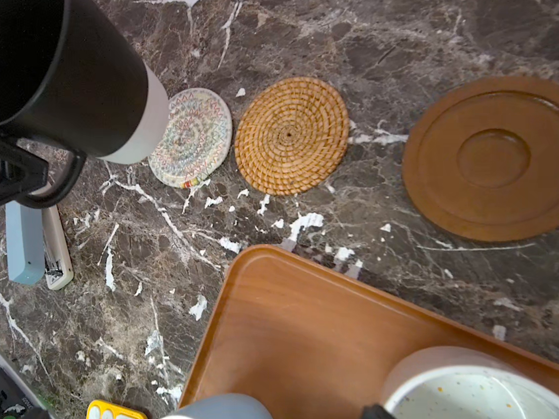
Camera distance of the spot at pixel (x=499, y=150)?
a. 17.2 centimeters b. 27.9 centimeters c. 10.6 centimeters d. 6.5 centimeters
b. 27.9 centimeters
nearer the camera? the spot at pixel (x=293, y=111) or the black mug at (x=59, y=57)
a. the black mug at (x=59, y=57) b. the spot at pixel (x=293, y=111)
a. the black mug at (x=59, y=57)
Which is farther away in this picture, the spot at pixel (x=39, y=254) or the spot at pixel (x=505, y=102)?
a. the spot at pixel (x=505, y=102) b. the spot at pixel (x=39, y=254)
b. the spot at pixel (x=39, y=254)
depth of the spot at pixel (x=498, y=159)
a. 27.7 centimeters b. 42.0 centimeters c. 63.8 centimeters d. 18.3 centimeters
a. 27.7 centimeters
Can you tell how far the spot at pixel (x=20, y=323) is from the camera?
a. 38.8 centimeters b. 17.8 centimeters
a. 38.8 centimeters
What is the true 3D distance from the spot at pixel (x=505, y=102) to the spot at pixel (x=39, y=254)?
a. 45.7 centimeters b. 20.9 centimeters c. 99.8 centimeters
a. 45.7 centimeters
Quick one: depth of the spot at pixel (x=457, y=287)?
a. 27.2 centimeters b. 15.2 centimeters
a. 27.2 centimeters
Next, the distance between the spot at pixel (x=499, y=150) and the black mug at (x=59, y=57).
a. 54.8 centimeters b. 28.6 centimeters
b. 28.6 centimeters
